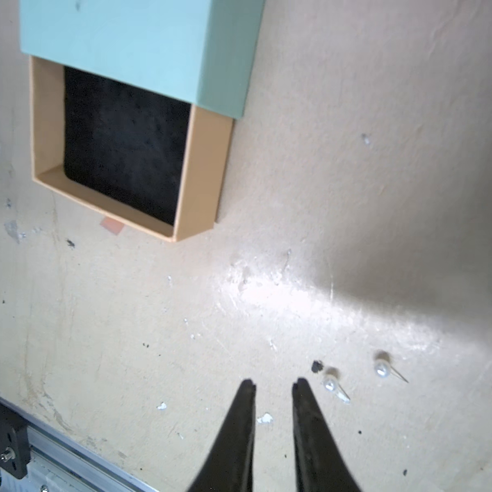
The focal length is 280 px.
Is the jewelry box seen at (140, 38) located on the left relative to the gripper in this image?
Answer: Yes.
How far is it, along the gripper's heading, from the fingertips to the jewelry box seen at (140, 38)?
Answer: 0.057 m.
